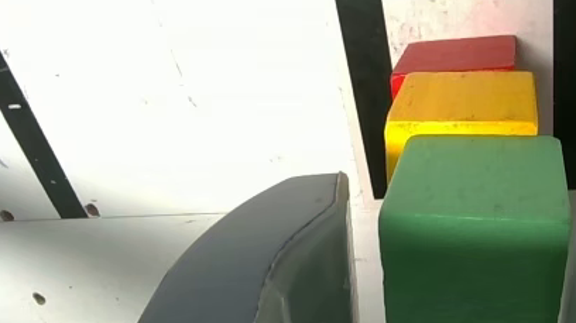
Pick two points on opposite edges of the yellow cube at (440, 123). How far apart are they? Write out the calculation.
Physical size ≈ 4.0 cm
Edges: (385, 127), (537, 118)
Apparent size = √((537 − 385)² + (127 − 118)²) = 152 px
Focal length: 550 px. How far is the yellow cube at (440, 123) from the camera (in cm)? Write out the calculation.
Distance from the camera = focal length × physical size / apparent size = 550 × 4.0 / 152 = 14.5 cm
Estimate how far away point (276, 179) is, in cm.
26.8
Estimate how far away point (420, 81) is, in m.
0.173
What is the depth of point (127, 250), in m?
0.321
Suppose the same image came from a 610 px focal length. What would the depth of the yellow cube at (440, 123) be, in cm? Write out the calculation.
Distance from the camera = focal length × physical size / apparent size = 610 × 4.0 / 152 = 16.1 cm
